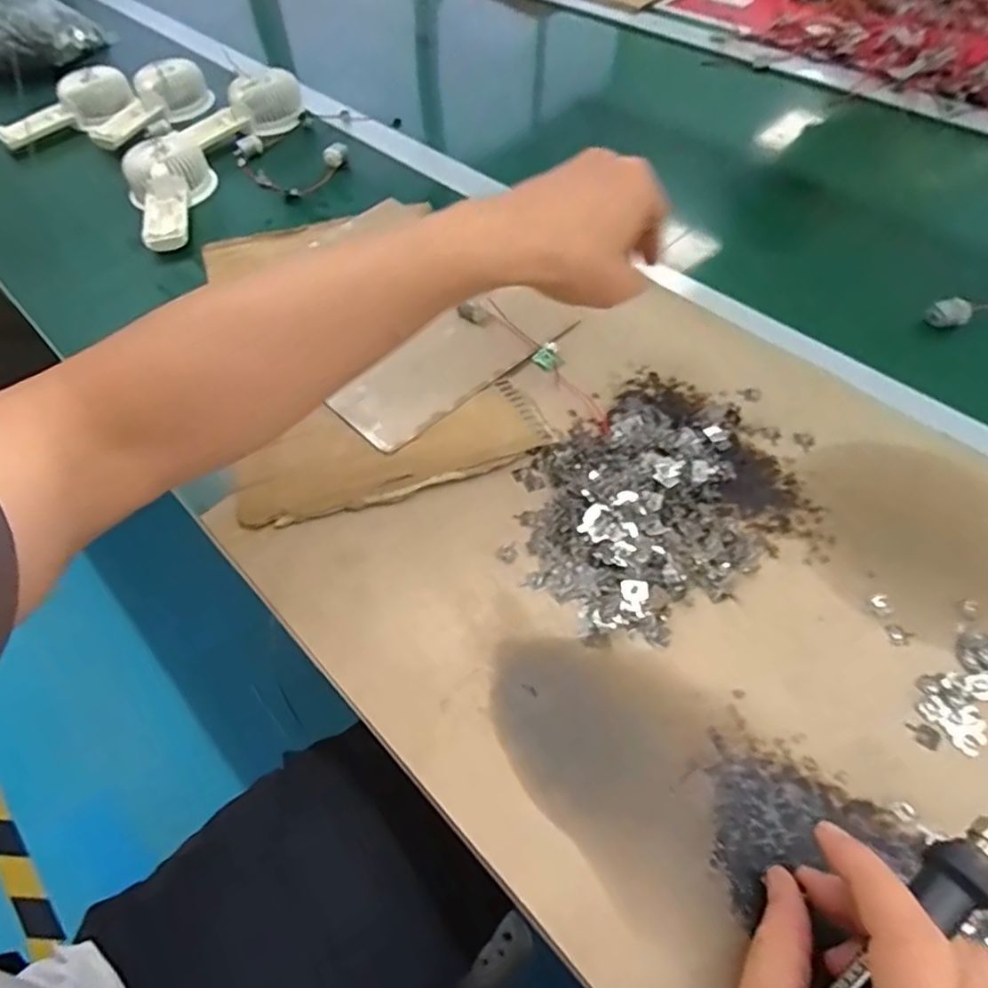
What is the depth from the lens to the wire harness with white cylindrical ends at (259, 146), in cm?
67.9
